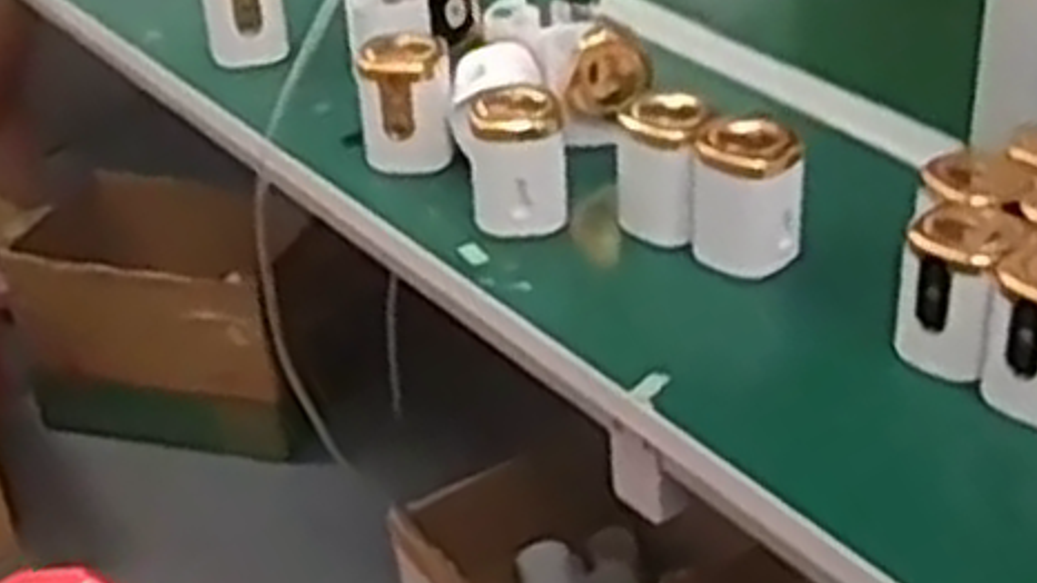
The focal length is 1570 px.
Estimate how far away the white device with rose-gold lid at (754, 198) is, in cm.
86.2
